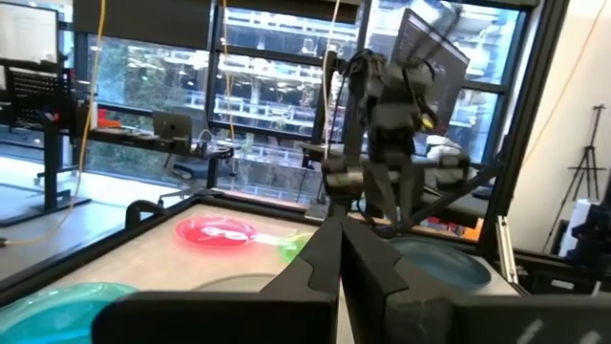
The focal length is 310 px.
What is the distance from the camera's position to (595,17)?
2.354 metres

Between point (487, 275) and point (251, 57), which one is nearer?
point (487, 275)

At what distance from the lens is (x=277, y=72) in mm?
2892

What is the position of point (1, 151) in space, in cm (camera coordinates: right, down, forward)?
(-312.8, -24.1, 312.4)

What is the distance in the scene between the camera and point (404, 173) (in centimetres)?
38.4

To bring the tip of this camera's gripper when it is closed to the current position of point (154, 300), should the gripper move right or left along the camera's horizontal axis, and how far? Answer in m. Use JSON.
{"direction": "left", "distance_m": 0.027}

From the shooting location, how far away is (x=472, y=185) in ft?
2.393

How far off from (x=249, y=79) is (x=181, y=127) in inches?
42.54

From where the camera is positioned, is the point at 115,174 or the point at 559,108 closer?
the point at 559,108

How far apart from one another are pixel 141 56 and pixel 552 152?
377.0 cm

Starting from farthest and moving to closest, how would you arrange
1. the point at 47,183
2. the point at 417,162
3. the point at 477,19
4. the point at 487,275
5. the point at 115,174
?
the point at 115,174
the point at 477,19
the point at 47,183
the point at 487,275
the point at 417,162

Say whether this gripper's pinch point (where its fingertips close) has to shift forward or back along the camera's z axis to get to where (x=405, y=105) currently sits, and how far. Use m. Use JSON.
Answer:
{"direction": "forward", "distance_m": 0.299}

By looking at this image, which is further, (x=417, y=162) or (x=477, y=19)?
(x=477, y=19)

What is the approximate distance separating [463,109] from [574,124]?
2.797 feet

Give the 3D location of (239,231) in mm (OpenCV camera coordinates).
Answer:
(-145, 118, 646)

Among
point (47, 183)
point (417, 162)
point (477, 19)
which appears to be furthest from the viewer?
point (477, 19)

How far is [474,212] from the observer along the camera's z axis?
0.912 m

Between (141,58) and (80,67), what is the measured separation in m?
0.566

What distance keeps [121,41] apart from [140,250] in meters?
3.167

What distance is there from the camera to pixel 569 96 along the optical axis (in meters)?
2.460

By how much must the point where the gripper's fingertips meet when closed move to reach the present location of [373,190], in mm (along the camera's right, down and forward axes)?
(73, 1, 285)

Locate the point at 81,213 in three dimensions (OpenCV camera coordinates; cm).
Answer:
(-180.1, 30.5, 243.2)

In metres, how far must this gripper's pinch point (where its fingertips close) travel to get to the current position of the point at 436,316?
0.069

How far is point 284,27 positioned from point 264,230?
8.486 feet

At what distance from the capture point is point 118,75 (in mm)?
2982

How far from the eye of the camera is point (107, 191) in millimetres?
2976

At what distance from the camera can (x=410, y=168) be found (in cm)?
38.2
